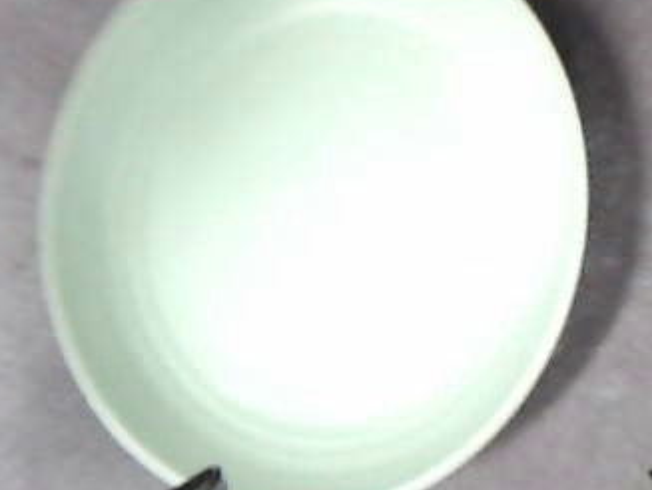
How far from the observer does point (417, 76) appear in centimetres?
31.2

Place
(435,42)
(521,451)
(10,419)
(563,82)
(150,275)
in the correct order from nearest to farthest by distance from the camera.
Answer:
(563,82) < (521,451) < (435,42) < (150,275) < (10,419)

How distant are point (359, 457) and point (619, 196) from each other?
0.121 metres

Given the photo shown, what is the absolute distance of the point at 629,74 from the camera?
27.9cm

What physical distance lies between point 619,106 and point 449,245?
71 millimetres

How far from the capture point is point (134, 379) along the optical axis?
1.115 feet

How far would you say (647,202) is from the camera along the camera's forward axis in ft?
0.892

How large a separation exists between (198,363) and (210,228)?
0.166 ft

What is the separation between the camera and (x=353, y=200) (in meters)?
0.318

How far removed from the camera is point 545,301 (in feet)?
0.873

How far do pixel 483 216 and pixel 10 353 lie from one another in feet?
0.677

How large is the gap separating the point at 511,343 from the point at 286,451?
0.302ft

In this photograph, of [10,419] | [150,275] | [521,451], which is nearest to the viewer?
[521,451]

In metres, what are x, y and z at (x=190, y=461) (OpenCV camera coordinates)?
(-0.047, 0.076, 0.319)

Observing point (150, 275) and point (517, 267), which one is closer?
point (517, 267)

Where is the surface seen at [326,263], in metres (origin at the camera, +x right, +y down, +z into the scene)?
(0.000, 0.007, 0.320)

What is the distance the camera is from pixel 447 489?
0.293 metres

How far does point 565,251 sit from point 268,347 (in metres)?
0.119

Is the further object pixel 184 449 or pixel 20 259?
pixel 20 259

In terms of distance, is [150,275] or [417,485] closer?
[417,485]

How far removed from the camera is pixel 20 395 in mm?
380

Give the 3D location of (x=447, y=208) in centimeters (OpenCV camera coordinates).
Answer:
(4.1, -1.3, 30.1)

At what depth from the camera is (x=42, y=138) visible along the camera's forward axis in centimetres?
38.7
